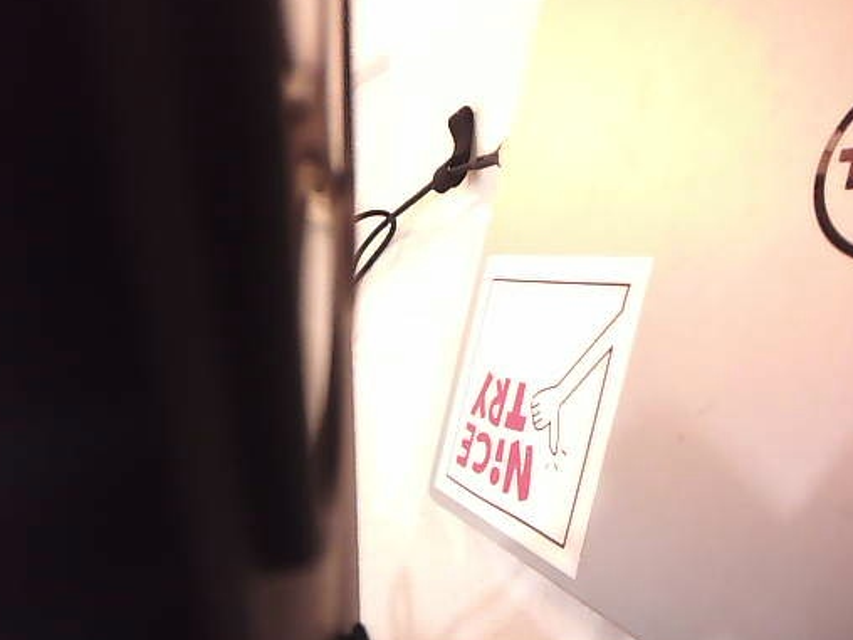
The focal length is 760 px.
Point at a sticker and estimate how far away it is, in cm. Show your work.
Pixel: (541, 368)
Endpoints: (502, 533), (569, 257)
Size in pixels = √((569 - 502)² + (533 - 257)²) = 284 px
Actual size ≈ 9.1 cm
Distance = focal length · actual size / size in pixels = 760 · 9.1 / 284 = 24.4 cm
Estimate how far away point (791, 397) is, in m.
0.16
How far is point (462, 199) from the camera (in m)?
0.37
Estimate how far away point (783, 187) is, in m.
0.17
